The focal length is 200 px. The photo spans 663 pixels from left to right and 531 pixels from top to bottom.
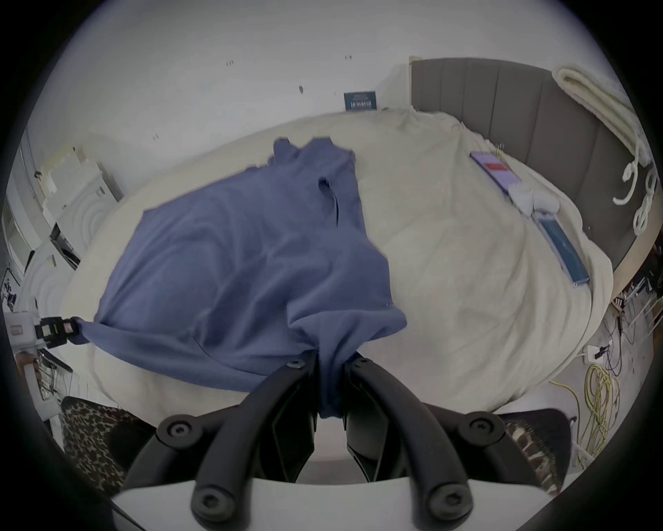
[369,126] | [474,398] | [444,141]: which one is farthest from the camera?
[369,126]

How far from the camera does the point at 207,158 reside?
663 millimetres

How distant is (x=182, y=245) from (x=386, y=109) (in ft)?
3.606

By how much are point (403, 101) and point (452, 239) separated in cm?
113.3

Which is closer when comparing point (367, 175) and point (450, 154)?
point (367, 175)

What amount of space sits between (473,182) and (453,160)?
0.083 meters

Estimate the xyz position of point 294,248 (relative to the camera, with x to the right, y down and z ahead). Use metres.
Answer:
(-0.045, -0.021, 0.234)

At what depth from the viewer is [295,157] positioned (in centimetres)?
38.6

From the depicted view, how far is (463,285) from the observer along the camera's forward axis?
0.181 m

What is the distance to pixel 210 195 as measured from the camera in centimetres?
36.5

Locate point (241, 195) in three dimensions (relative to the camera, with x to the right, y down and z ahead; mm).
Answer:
(-173, -134, 336)

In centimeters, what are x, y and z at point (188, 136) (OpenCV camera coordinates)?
(-87.7, -79.2, 80.9)

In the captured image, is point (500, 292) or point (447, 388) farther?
point (500, 292)

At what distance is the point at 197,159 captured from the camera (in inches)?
29.32

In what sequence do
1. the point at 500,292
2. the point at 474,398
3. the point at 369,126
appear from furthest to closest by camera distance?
the point at 369,126 → the point at 500,292 → the point at 474,398

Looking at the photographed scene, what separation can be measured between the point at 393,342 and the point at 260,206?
0.280m

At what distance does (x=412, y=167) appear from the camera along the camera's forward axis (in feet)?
1.063

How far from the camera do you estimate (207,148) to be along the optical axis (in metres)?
0.902

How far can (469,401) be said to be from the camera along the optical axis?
0.121 meters

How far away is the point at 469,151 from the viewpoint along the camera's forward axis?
0.353 metres

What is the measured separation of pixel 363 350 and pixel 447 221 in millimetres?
203

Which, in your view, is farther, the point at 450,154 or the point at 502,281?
the point at 450,154

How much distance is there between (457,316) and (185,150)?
1485 millimetres
